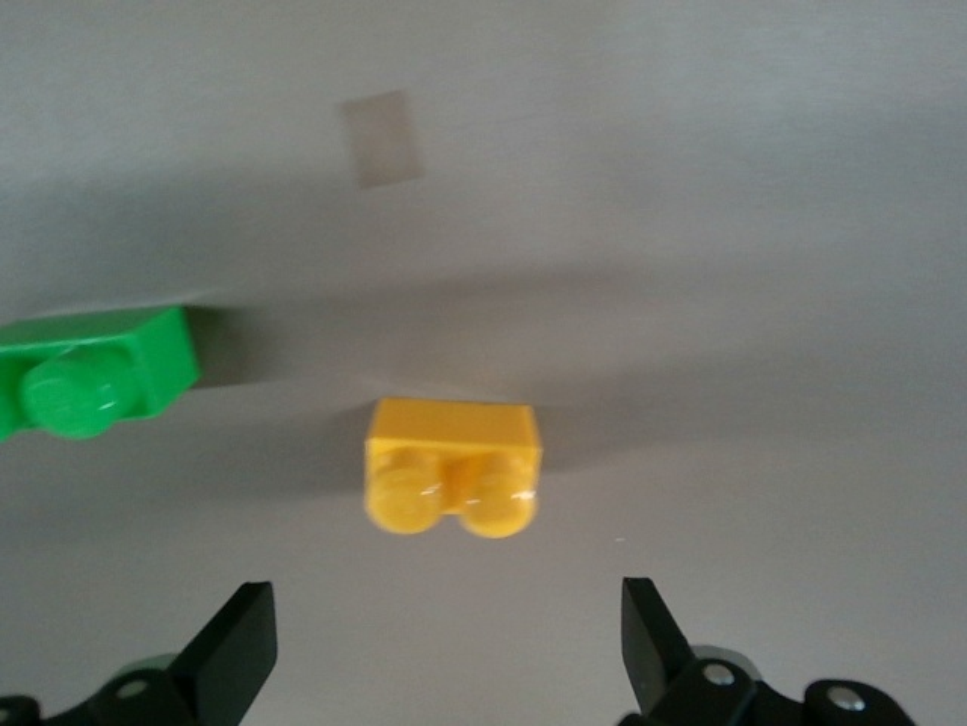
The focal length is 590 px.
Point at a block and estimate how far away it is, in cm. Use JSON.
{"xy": [452, 465], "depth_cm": 21.6}
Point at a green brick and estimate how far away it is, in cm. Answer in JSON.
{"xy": [98, 377], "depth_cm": 18.1}
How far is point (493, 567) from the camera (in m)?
0.275
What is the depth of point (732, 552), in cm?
28.1
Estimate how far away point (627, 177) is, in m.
0.216
